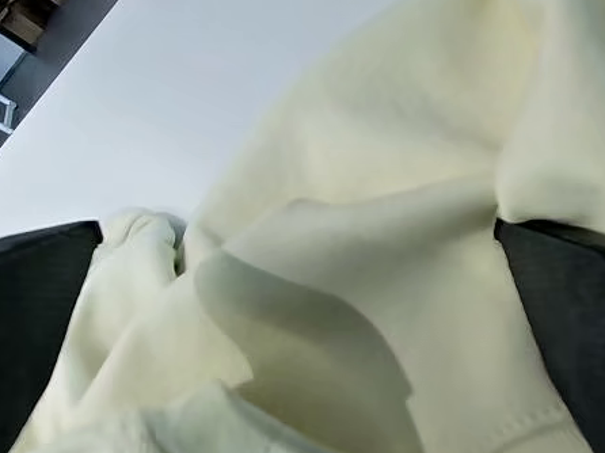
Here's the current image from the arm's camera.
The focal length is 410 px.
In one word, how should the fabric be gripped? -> Gently
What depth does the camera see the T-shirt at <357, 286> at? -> 9.5 centimetres.
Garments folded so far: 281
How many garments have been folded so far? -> So far, 281 garments have been folded.
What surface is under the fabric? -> The fabric is on a smooth white surface.
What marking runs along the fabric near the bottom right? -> A line of stitching
